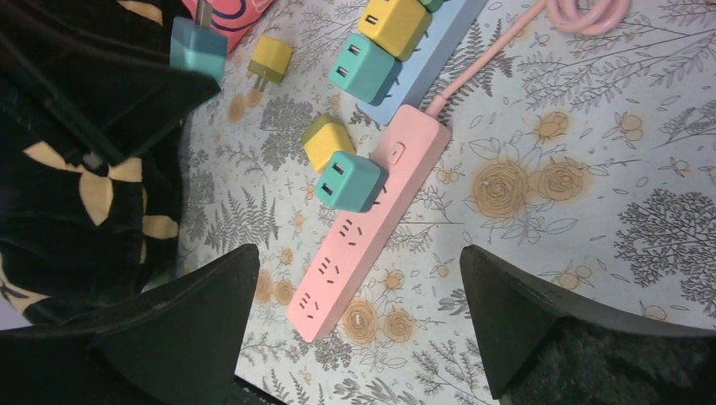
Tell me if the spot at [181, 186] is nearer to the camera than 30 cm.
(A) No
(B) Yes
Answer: (A)
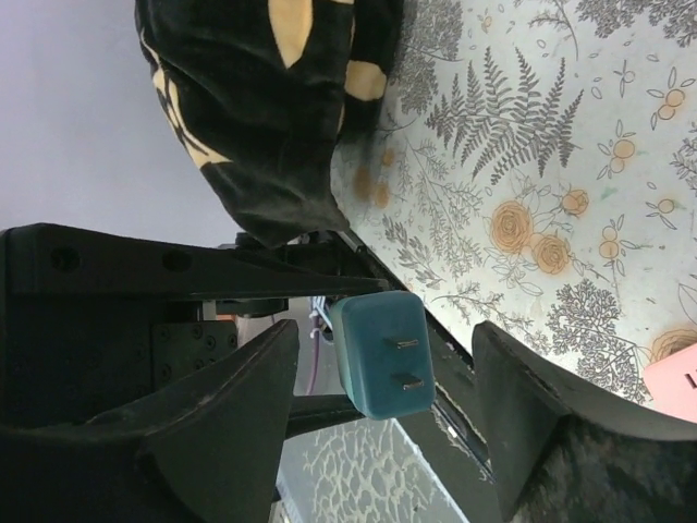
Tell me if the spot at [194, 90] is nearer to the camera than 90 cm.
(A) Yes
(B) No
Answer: (A)
